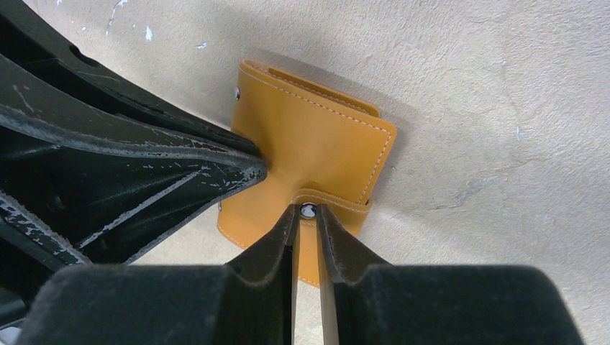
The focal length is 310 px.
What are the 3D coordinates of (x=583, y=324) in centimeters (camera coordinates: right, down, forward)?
(12.7, 6.8, 14.4)

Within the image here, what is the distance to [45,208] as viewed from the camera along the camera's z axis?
0.094 m

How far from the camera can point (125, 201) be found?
11.3 cm

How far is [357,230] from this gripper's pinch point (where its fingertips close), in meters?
0.027

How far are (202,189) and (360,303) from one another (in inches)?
4.18

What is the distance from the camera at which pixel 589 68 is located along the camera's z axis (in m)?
0.107

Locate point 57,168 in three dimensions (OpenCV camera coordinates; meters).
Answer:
(-0.077, -0.003, 0.094)

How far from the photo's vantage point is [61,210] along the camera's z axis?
0.331 ft

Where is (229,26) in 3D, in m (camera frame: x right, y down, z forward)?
(-0.040, -0.074, 0.153)

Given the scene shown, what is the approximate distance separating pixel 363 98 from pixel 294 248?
0.246ft

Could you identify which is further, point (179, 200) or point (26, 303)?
point (179, 200)

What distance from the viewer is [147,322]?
0.031 metres

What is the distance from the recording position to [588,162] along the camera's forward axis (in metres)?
0.118

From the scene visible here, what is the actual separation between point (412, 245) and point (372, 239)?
0.021m

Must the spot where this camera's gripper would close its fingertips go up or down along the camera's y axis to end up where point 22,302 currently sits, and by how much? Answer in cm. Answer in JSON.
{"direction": "down", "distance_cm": 2.4}

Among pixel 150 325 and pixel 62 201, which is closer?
pixel 150 325

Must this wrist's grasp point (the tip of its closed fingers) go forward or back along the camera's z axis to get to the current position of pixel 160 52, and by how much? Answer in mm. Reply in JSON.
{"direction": "forward", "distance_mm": 25}

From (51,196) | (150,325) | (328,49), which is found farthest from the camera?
(328,49)

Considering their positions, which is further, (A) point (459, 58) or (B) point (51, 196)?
(A) point (459, 58)

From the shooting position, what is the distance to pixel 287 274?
0.082 m

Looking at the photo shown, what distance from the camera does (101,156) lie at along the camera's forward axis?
0.098 meters

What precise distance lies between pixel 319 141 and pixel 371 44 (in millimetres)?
47

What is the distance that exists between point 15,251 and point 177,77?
114 millimetres

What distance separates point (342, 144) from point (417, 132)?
0.111 feet

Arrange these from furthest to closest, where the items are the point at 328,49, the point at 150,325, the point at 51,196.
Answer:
the point at 328,49 → the point at 51,196 → the point at 150,325

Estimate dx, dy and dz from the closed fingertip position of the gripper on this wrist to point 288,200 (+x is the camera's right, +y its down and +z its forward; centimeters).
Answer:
(-1.0, -0.3, 1.0)

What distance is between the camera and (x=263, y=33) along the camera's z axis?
0.147 m
